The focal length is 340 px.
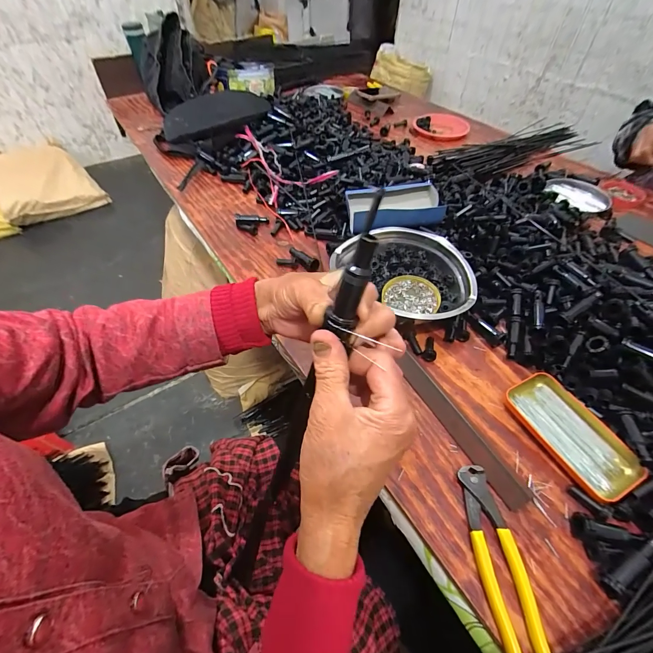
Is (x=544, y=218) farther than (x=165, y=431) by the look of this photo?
No

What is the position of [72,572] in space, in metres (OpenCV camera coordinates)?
(-0.143, 0.139, 0.189)

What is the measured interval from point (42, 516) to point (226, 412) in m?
1.116

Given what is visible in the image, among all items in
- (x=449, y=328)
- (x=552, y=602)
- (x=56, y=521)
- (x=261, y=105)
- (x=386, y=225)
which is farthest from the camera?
(x=261, y=105)

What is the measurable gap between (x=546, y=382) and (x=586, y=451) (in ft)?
0.287

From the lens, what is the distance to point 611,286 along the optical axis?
1.649 ft

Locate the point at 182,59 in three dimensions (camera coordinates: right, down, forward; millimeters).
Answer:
(-424, -785, 988)

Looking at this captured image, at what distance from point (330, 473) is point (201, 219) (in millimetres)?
657

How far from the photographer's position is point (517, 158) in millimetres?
878

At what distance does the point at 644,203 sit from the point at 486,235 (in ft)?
1.663

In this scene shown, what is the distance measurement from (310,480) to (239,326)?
0.567ft

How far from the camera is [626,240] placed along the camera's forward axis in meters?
0.655

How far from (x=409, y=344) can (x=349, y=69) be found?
4.912 feet

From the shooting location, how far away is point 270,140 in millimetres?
817

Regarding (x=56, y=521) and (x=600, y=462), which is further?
(x=600, y=462)

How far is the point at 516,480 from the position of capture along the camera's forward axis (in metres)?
0.365

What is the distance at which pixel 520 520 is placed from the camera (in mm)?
352

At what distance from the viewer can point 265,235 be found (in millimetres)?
673

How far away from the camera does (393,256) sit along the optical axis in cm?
57.3

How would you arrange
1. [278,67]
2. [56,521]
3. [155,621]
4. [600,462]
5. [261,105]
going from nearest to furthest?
[56,521]
[155,621]
[600,462]
[261,105]
[278,67]

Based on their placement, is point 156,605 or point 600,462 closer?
point 156,605

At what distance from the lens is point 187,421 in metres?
1.244

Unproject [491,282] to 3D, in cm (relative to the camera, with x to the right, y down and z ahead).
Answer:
(26.6, -7.2, 54.3)
